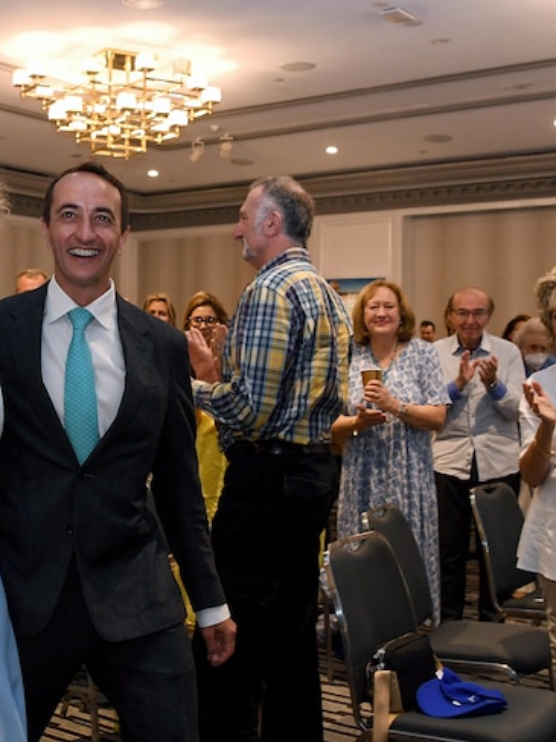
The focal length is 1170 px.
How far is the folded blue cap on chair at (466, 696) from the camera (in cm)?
320.7
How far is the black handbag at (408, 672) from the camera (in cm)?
324.4
